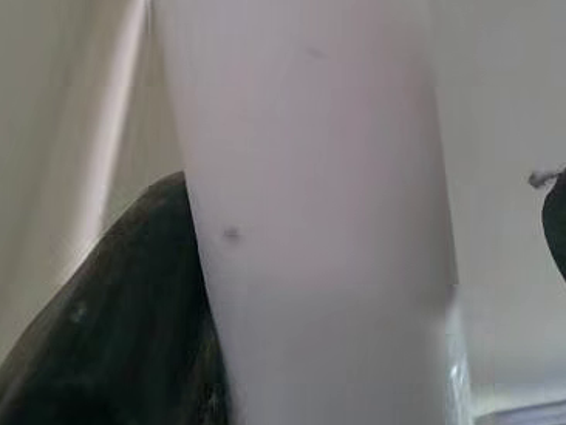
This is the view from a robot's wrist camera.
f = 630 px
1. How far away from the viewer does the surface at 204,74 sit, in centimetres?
Looks like 7.3 cm.
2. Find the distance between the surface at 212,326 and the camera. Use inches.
I'd say 3.0 in.
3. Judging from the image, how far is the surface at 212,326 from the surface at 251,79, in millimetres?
Estimated: 29 mm.
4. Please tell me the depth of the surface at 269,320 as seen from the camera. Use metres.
0.074 m.
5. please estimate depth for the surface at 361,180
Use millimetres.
About 72 mm from the camera.
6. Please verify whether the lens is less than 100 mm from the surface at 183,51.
yes
